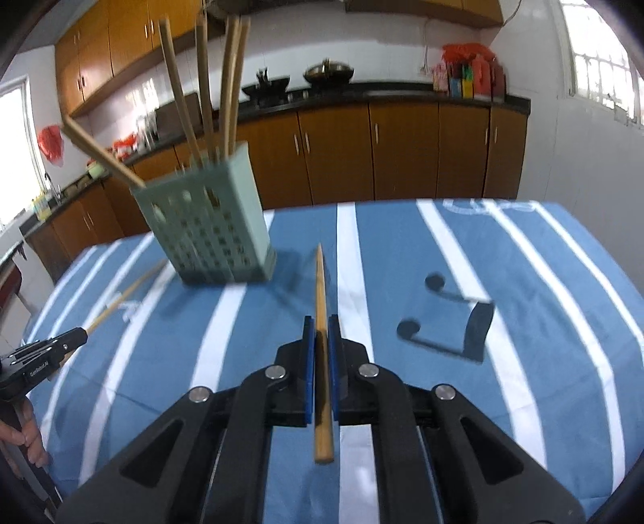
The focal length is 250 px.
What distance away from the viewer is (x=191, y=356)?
20.5cm

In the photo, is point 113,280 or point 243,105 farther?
point 243,105

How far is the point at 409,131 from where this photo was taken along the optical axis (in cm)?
117.6

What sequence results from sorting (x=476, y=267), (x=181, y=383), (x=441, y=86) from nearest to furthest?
(x=181, y=383), (x=476, y=267), (x=441, y=86)

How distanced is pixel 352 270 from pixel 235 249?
0.420 ft

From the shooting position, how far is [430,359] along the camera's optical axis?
0.578 ft

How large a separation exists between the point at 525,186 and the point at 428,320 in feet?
6.037

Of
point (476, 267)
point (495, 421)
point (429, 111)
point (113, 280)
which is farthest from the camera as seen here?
point (429, 111)

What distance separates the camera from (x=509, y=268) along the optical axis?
23.6 cm

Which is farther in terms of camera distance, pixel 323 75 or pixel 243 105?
pixel 243 105

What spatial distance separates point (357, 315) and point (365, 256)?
0.088m

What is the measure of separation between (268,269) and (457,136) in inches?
57.33

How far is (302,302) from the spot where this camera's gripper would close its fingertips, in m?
0.118

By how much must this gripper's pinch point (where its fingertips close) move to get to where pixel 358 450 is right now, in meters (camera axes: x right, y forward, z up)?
(0.024, 0.001, -0.090)

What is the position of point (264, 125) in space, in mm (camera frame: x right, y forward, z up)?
(-301, 1150, 732)

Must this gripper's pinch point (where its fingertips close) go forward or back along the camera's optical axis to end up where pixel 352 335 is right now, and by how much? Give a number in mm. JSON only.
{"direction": "forward", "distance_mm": 78}

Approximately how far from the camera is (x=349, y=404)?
0.226ft

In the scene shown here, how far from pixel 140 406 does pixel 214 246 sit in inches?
7.36

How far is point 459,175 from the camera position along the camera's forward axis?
52.12 inches

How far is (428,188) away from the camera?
139.8 cm

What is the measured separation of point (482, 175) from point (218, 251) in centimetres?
168.7

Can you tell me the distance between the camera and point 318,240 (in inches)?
12.82

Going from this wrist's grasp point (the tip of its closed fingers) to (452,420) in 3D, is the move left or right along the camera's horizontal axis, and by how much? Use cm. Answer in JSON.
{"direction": "right", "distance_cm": 3.7}

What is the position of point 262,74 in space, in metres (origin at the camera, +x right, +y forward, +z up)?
(-0.329, 1.073, 1.067)

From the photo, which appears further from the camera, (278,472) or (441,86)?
(441,86)

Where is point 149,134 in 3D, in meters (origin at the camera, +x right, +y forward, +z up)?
(-1.387, 1.447, 1.047)

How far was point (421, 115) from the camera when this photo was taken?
111.5 centimetres
